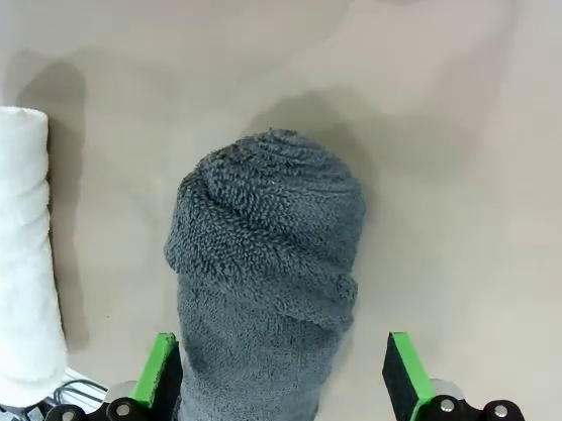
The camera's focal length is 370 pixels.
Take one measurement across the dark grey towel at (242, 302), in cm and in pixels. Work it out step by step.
Physical span ≈ 6.8 cm
Endpoints: (177, 296), (353, 314)
Span in the image = √((353 − 177)² + (314 − 296)²) = 177 px
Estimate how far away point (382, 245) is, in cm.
17.7
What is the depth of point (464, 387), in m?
0.206
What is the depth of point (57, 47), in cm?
15.8
